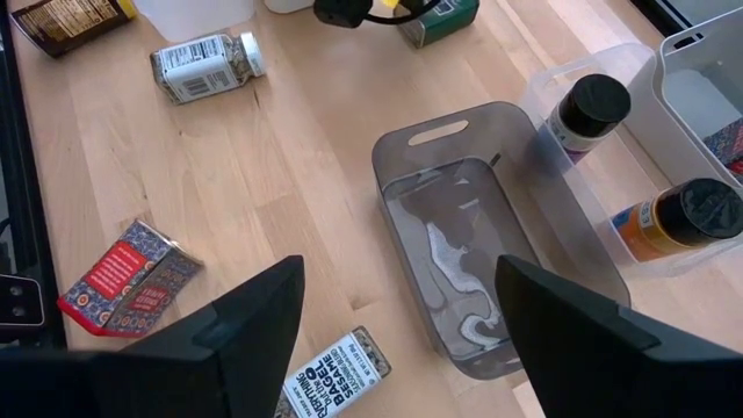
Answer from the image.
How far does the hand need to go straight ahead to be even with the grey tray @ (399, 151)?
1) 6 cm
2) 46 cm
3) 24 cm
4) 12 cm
3)
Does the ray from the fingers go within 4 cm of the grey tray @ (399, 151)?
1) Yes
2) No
1)
